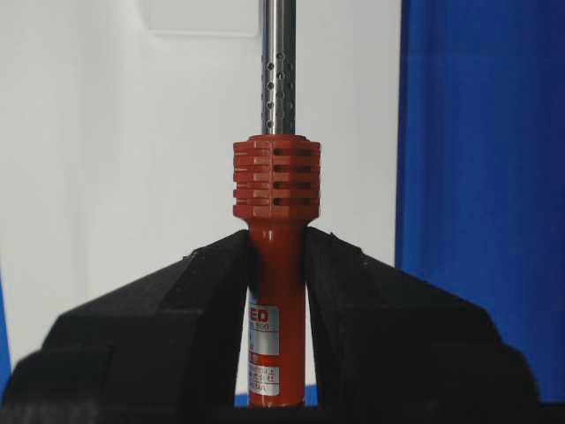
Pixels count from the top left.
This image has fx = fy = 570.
**What is the true 3D distance from the spot at column 180, row 130 to the spot at column 477, row 75 in centimeters?**
My estimate is 17.7 cm.

**Give me the direct distance from the spot at column 393, row 219 to the spot at column 116, row 303. Answer in centimeters.**
roughly 26.7 cm

**Does the gap between the lens and the spot at column 485, row 143 exceed 60 cm?**
No.

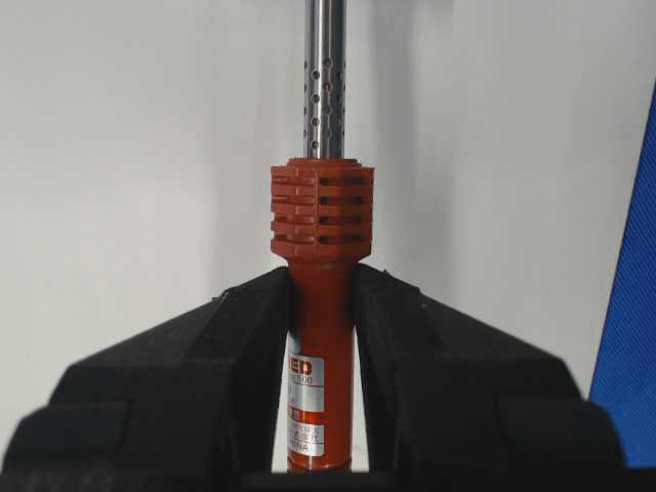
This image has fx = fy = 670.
**What is the true 3D distance from the spot at column 513, row 367 to the spot at column 473, row 476 in centimeters?**
My estimate is 1.9 cm.

**Give me the direct distance from the spot at column 526, row 145 to the spot at column 589, row 304. Answer in centimeters.**
roughly 6.3 cm

**Does the gap between the lens and the spot at column 526, row 145 exceed 10 cm?**
Yes.

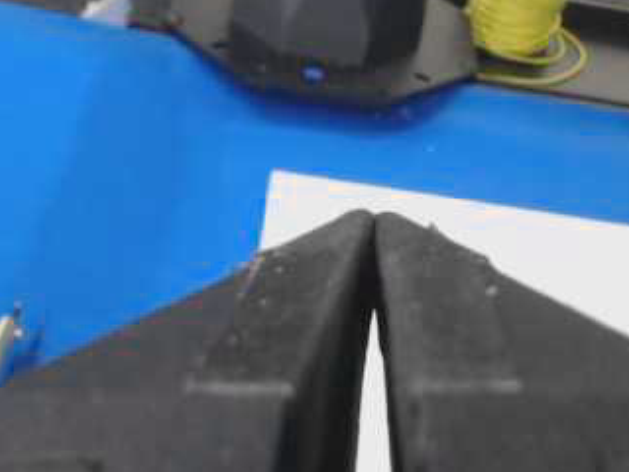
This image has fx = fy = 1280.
**What is the true 3D distance from the spot at column 258, row 215 to the spot at column 150, row 294 in centimeters?**
My estimate is 8.4 cm.

**Give me the direct distance from the spot at column 109, row 254 to the spot at column 56, row 89. Answer in centimeters.**
roughly 15.5 cm

**Does the gap between the lens and the spot at column 150, row 294 exceed 120 cm?**
No.

